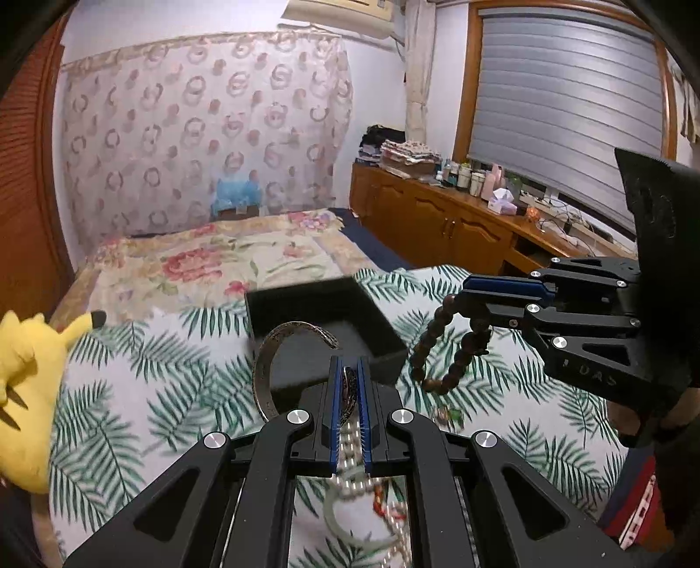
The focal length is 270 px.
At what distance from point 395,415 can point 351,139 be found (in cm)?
234.3

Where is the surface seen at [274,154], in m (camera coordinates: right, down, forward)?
(-0.567, -1.082, 1.770)

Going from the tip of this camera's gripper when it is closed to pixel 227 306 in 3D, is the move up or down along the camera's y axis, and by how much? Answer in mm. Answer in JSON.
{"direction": "up", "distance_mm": 23}

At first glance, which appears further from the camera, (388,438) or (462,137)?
(462,137)

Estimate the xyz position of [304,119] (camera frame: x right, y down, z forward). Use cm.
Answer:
(-34.3, -134.8, 169.1)

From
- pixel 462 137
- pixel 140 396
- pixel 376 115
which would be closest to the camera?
pixel 140 396

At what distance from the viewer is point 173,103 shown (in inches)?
45.94

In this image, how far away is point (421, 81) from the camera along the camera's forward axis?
5.117ft

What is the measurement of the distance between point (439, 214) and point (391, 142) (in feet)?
2.236

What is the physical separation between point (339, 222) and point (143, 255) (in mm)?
1015

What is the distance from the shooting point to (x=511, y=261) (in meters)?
1.123

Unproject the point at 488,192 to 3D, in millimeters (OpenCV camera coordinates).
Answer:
(825, -632, 1368)

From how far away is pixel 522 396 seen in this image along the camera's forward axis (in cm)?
25.9

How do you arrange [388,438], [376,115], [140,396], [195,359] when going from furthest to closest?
[376,115]
[195,359]
[140,396]
[388,438]

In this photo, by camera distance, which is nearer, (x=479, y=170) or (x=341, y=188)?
(x=479, y=170)

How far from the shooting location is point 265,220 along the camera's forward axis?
1.329m

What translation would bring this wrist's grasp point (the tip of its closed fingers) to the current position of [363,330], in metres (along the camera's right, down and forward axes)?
(0.016, 0.003, 0.177)

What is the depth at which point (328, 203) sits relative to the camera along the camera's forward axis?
2.155m

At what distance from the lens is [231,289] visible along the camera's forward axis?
831 millimetres

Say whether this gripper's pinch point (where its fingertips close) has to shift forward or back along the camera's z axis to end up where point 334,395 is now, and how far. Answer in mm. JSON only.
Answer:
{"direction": "back", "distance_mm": 38}

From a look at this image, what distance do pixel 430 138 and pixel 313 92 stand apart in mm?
988

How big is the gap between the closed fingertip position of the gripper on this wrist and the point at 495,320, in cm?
8.3

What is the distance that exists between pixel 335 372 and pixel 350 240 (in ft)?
3.925

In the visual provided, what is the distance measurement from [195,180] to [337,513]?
81.29 inches

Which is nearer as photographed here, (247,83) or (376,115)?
(247,83)

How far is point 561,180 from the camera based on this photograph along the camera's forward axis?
110.8 centimetres

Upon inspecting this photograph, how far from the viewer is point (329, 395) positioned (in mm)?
93
